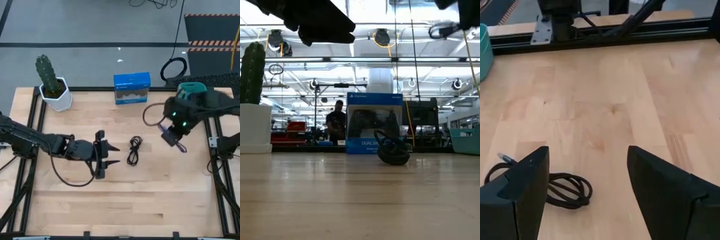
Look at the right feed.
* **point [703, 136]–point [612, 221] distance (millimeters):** 191
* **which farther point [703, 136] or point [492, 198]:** point [703, 136]
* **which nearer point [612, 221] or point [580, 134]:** point [612, 221]
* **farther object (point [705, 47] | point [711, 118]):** point [705, 47]
